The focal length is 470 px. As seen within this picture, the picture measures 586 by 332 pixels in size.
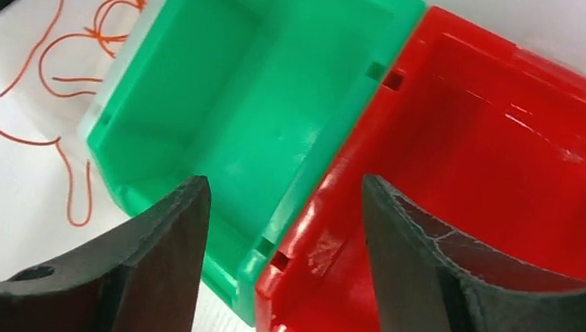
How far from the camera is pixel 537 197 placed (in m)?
0.24

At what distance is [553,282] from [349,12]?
0.18m

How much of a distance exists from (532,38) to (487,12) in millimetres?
27

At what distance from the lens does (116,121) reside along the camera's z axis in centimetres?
24.5

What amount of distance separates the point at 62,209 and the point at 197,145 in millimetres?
129

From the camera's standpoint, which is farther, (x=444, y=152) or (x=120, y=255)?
(x=444, y=152)

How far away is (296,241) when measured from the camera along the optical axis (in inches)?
7.94

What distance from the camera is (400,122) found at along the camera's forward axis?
212 millimetres

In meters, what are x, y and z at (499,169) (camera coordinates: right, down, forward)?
(0.107, 0.001, 0.244)

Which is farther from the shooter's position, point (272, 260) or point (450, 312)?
point (272, 260)

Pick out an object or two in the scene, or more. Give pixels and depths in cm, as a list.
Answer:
- green bin (242,75): 30.2 cm

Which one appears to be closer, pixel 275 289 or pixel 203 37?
pixel 275 289

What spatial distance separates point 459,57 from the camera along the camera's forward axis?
19.3cm

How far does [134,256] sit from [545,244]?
0.704 feet

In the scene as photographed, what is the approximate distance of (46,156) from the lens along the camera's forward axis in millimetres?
366

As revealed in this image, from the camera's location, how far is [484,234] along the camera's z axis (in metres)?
0.24

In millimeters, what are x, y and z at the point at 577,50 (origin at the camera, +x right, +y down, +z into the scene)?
(145, -59, 235)

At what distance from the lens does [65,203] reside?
0.35 m
